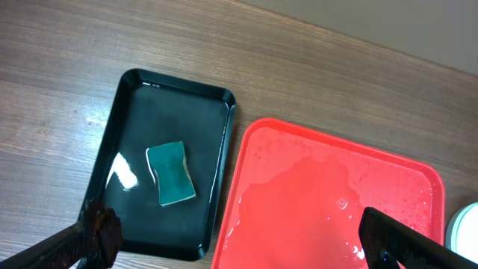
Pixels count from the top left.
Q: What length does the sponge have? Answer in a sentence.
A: Lengthwise, the sponge comes in at around 3.5 inches.
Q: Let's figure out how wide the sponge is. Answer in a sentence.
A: Width-wise, the sponge comes in at 2.1 inches.
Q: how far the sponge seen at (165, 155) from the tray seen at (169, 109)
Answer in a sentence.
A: From the sponge seen at (165, 155) to the tray seen at (169, 109) it is 3.5 inches.
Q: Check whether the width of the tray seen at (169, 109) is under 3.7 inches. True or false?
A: False
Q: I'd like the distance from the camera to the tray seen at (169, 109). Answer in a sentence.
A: The scene depth at the tray seen at (169, 109) is 16.3 inches.
